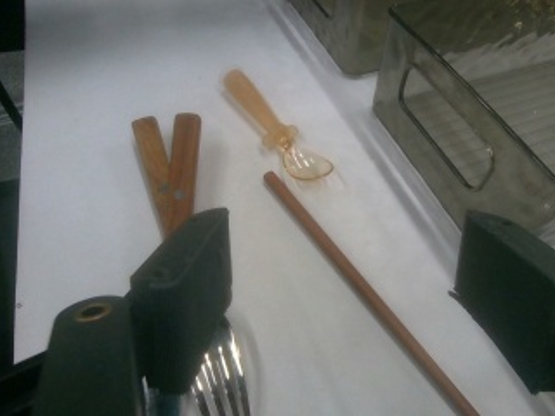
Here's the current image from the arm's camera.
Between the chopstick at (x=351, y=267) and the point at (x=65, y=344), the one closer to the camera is the point at (x=65, y=344).
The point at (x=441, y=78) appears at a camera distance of 19 cm.
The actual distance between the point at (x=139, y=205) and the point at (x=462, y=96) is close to 19 cm.
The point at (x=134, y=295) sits 7 cm from the camera.
